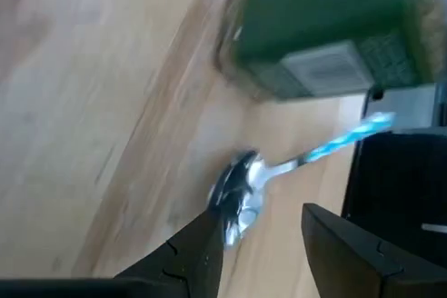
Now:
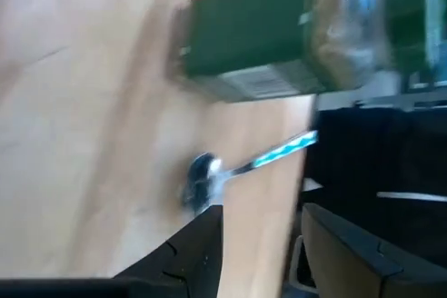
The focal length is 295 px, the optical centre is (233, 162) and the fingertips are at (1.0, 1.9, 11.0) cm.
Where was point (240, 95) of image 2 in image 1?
[297, 90]
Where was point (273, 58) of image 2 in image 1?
[361, 30]
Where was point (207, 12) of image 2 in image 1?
out of view
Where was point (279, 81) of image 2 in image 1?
[351, 70]
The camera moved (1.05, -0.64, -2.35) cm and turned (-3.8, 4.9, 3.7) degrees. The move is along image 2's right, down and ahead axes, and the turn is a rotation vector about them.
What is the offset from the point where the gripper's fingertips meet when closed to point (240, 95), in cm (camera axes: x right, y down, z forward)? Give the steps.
Match in image 1: (297, 90)
Lens distortion: small
Corrected for the turn = (297, 90) rotated by (3.8, -4.9, -3.7) degrees = (267, 67)
Shift in y = 67 − 95 = -28 px
Pixels from centre = 67 − 162 = -95 px
Depth = (focal length × move down − pixels from centre × move ahead) ÷ shift = (295 × (-0.64) − (-95) × (-2.35)) ÷ (-28) = (-188.8 − 223.25) ÷ (-28) = -412.05 ÷ (-28) = 14.7 cm
Right of the camera = (x − centre x) × depth ÷ focal length = (240 − 233) × 14.7 ÷ 295 = 0.3 cm
Down from the camera = (y − centre y) × depth ÷ focal length = (95 − 162) × 14.7 ÷ 295 = -3.3 cm
Offset = (right, down, depth) − fingertips = (0.3, -3.3, 14.7) − (1.0, 1.9, 11.0) = (-0.7, -5.2, 3.7) cm
Would closing now pinch that exact spot? no
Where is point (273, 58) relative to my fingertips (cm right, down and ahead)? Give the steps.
Match in image 1: (361, 30)
Lens distortion: small
Corrected for the turn = (361, 30) rotated by (3.8, -4.9, -3.7) degrees = (326, 3)
Shift in y = 3 − 58 = -55 px
Pixels from centre = 3 − 162 = -159 px
Depth = (focal length × move down − pixels from centre × move ahead) ÷ shift = (295 × (-0.64) − (-159) × (-2.35)) ÷ (-55) = (-188.8 − 373.65) ÷ (-55) = -562.45 ÷ (-55) = 10.2 cm
Right of the camera = (x − centre x) × depth ÷ focal length = (273 − 233) × 10.2 ÷ 295 = 1.4 cm
Down from the camera = (y − centre y) × depth ÷ focal length = (58 − 162) × 10.2 ÷ 295 = -3.6 cm
Offset = (right, down, depth) − fingertips = (1.4, -3.6, 10.2) − (1.0, 1.9, 11.0) = (0.4, -5.5, -0.8) cm
Would closing now pinch that exact spot? no
